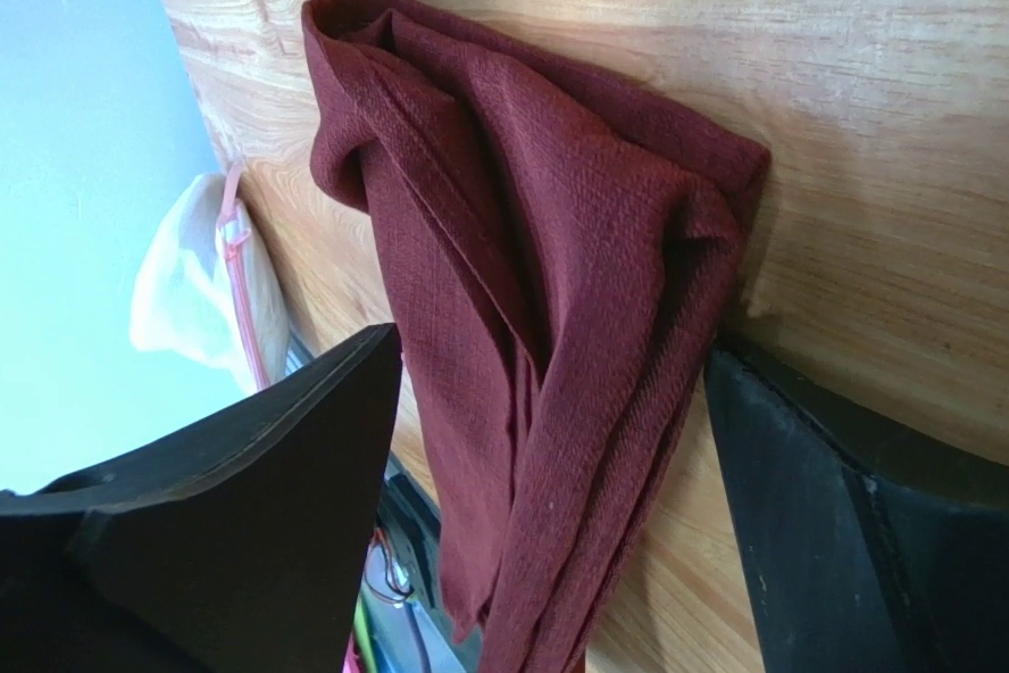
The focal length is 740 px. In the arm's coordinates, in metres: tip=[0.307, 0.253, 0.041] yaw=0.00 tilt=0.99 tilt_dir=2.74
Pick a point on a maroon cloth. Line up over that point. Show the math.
Maroon cloth: pixel (553, 191)
Where the gripper would land: (554, 345)
Offset right in the image ≈ -0.007 m
Offset up in the image ≈ 0.030 m
Image right, in the arm's axes = (cos(yaw), sin(yaw)) = (cos(0.00), sin(0.00)) = (1.000, 0.000)
Image up, in the arm's axes = (-sin(yaw), cos(yaw)) = (0.000, 1.000)
Move = offset right × image right + offset up × image up = -0.007 × (1.000, 0.000) + 0.030 × (0.000, 1.000) = (-0.007, 0.030) m
Goal = tip + move = (0.307, 0.253) + (-0.007, 0.030) = (0.300, 0.283) m
Distance to move = √((-0.007)² + 0.030²) = 0.031 m
Lined up before the move (within 0.02 m)? 0.031 ≥ 0.02, so no
